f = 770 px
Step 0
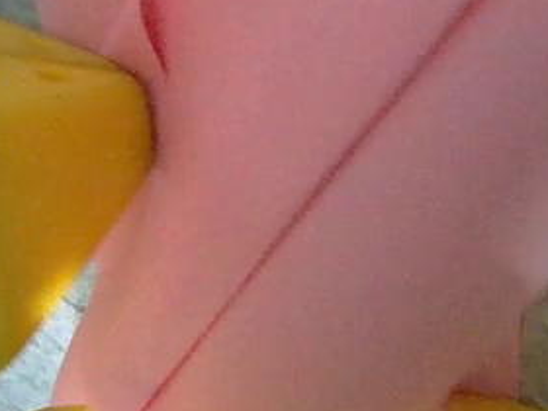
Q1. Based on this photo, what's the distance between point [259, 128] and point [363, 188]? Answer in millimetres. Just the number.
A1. 17

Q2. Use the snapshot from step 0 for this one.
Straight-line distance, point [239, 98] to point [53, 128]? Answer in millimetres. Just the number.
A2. 24

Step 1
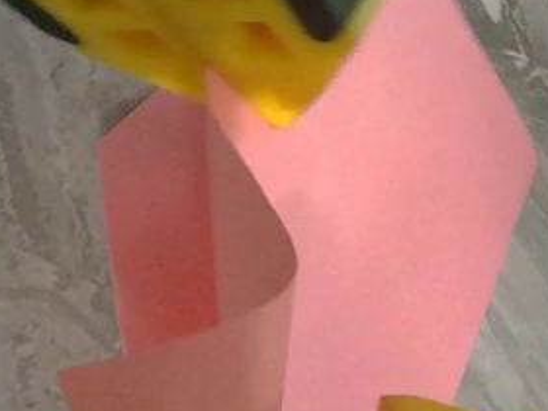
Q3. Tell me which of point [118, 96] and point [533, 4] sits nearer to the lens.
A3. point [118, 96]

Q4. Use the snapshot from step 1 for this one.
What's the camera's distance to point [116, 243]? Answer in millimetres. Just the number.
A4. 159

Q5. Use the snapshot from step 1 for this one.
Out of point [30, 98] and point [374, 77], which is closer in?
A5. point [30, 98]

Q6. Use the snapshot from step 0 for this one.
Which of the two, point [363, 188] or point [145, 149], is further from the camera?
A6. point [145, 149]

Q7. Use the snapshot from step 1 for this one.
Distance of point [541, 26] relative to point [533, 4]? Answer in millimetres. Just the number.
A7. 9

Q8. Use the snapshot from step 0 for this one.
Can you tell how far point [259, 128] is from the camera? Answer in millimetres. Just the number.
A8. 97

